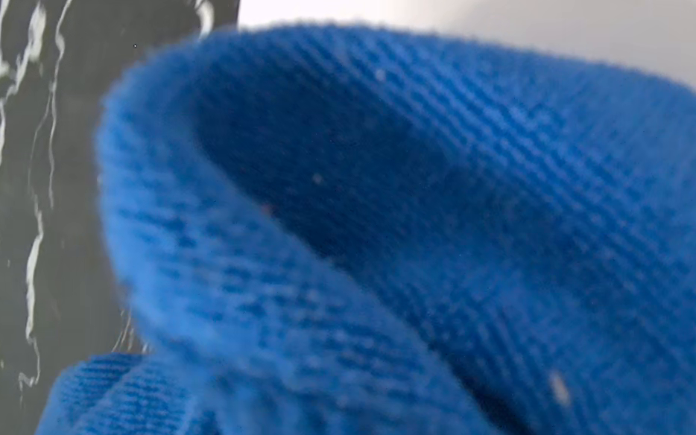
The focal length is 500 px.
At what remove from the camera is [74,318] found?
222 mm

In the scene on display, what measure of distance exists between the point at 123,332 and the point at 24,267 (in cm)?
6.3

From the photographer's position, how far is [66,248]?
0.22 meters

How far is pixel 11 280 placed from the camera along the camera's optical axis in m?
0.25

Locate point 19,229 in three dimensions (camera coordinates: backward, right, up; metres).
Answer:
(-0.239, -0.126, -0.006)

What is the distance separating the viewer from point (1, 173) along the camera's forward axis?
0.24 meters

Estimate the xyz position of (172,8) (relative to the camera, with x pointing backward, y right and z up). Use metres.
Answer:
(-0.179, -0.051, 0.060)

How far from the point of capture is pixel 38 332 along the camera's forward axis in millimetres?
238

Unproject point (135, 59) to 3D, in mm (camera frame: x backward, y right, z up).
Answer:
(-190, -65, 47)

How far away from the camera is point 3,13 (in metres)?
0.23

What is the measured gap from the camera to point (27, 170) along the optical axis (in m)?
0.23

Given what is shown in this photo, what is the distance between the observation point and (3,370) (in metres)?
0.26

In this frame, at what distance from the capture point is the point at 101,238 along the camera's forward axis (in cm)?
20.8
